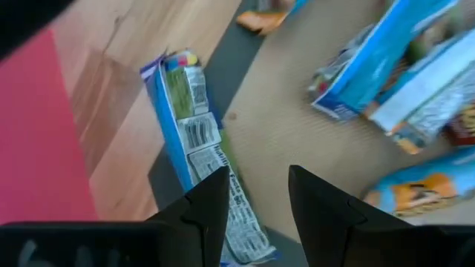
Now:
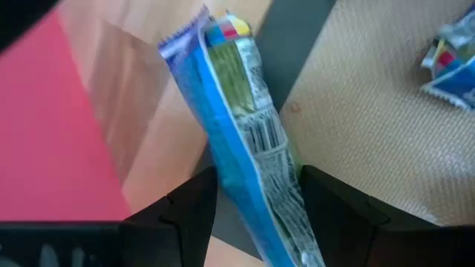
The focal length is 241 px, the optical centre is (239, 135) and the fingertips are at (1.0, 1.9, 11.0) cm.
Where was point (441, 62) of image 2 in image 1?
[320, 89]
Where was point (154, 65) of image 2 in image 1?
[128, 81]
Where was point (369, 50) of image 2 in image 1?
[280, 81]
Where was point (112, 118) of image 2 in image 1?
[88, 120]
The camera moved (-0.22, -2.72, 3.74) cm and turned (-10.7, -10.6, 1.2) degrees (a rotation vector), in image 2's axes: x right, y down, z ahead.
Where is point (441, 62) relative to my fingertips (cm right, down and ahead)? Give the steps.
In image 1: (320, 89)
Lens distortion: small
Corrected for the turn = (320, 89) rotated by (10.7, 10.6, -1.2) degrees = (379, 31)
Parallax in x = 379 − 441 = -62 px
Pixels from centre = 379 − 239 = 140 px
Depth = (focal length × move right − pixels from centre × move ahead) / parallax = (241 × (-0.22) − 140 × 3.74) / (-62) = (-53.02 − 523.6) / (-62) = -576.62 / (-62) = 9.3 cm
Right of the camera = (x − centre x) × depth / focal length = (441 − 239) × 9.3 / 241 = 7.8 cm
Down from the camera = (y − centre y) × depth / focal length = (62 − 135) × 9.3 / 241 = -2.8 cm
Offset = (right, down, depth) − fingertips = (7.8, -2.8, 9.3) − (1.0, 1.9, 11.0) = (6.8, -4.7, -1.7) cm
Would closing now pinch that exact spot? no
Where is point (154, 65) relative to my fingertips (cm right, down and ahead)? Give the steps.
In image 1: (128, 81)
Lens distortion: small
Corrected for the turn = (128, 81) rotated by (10.7, 10.6, -1.2) degrees = (172, 38)
Parallax in y = 38 − 65 = -27 px
Pixels from centre = 38 − 135 = -97 px
Depth = (focal length × move down − pixels from centre × move ahead) / parallax = (241 × (-2.72) − (-97) × 3.74) / (-27) = (-655.52 − (-362.78)) / (-27) = -292.74 / (-27) = 10.8 cm
Right of the camera = (x − centre x) × depth / focal length = (154 − 239) × 10.8 / 241 = -3.8 cm
Down from the camera = (y − centre y) × depth / focal length = (65 − 135) × 10.8 / 241 = -3.1 cm
Offset = (right, down, depth) − fingertips = (-3.8, -3.1, 10.8) − (1.0, 1.9, 11.0) = (-4.8, -5.0, -0.2) cm
Would closing now pinch that exact spot? no
